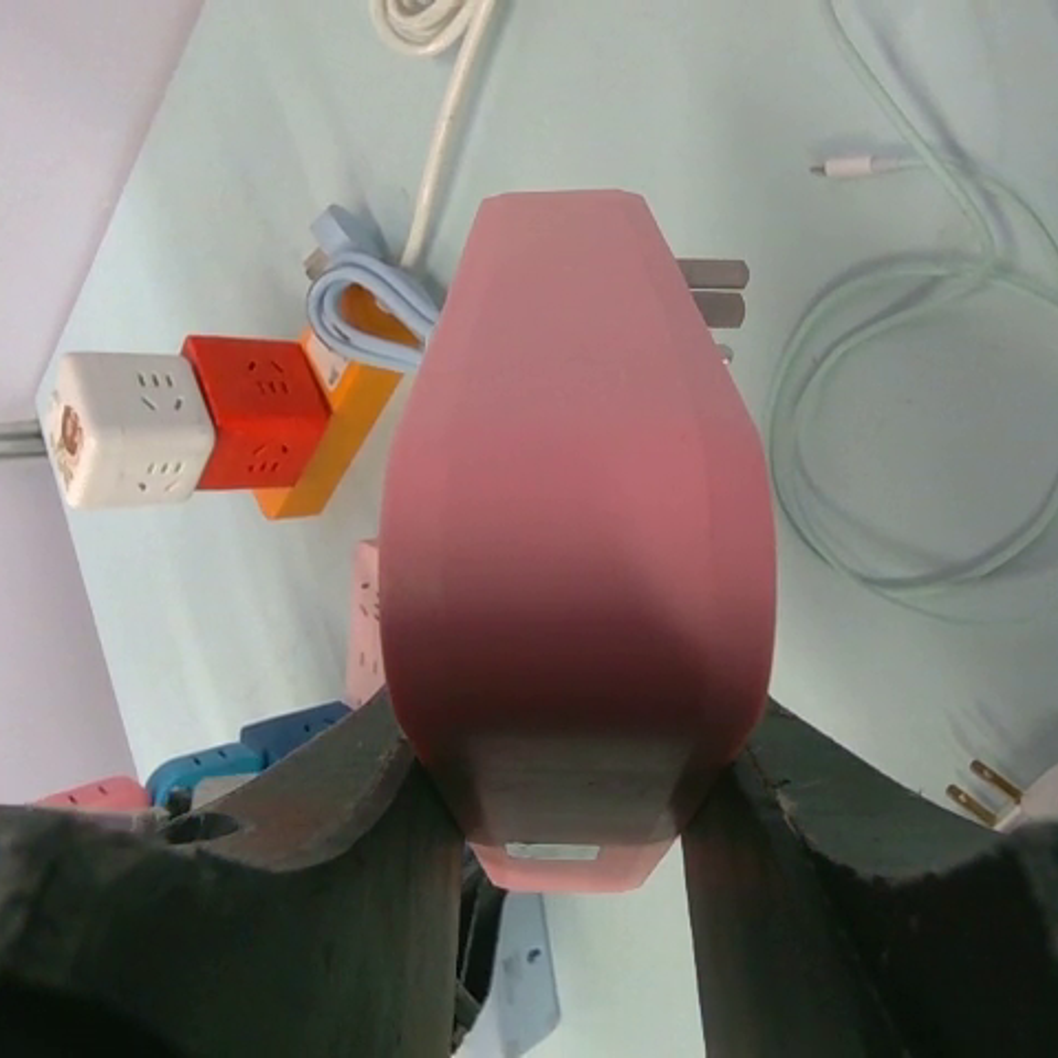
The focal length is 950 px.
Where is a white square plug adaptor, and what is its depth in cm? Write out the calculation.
Pixel: (126, 424)
Opposite edges: (42, 430), (214, 430)
Apparent span = 214 − 42 = 172 px
True span ≈ 8.1 cm
Depth = focal length × true span / apparent span = 950 × 8.1 / 172 = 44.7 cm
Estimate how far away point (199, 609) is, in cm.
72.9
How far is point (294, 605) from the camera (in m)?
0.617
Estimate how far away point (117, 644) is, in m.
0.870
